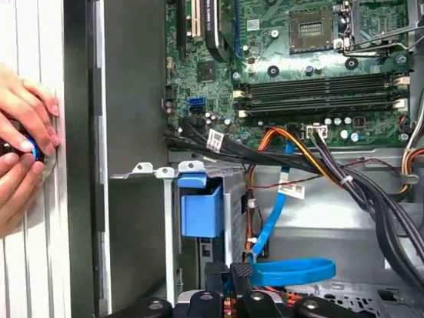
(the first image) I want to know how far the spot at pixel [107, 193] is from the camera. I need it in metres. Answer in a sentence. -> Relative to the camera, the spot at pixel [107, 193] sits at a depth of 0.200 metres.
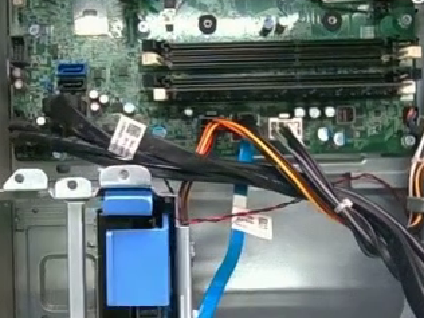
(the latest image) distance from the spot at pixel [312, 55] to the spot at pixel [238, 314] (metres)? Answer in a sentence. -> The vector from the spot at pixel [312, 55] to the spot at pixel [238, 314] has a length of 0.165 metres.
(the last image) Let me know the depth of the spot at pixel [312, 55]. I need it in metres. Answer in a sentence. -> From the lens, the spot at pixel [312, 55] is about 0.327 metres away.
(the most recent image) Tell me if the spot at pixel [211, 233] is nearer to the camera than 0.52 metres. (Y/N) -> Y
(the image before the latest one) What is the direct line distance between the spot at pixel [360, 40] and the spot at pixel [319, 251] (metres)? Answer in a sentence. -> The Euclidean distance from the spot at pixel [360, 40] to the spot at pixel [319, 251] measures 0.216 metres.
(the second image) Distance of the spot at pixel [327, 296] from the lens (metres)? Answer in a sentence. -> Relative to the camera, the spot at pixel [327, 296] sits at a depth of 0.346 metres.
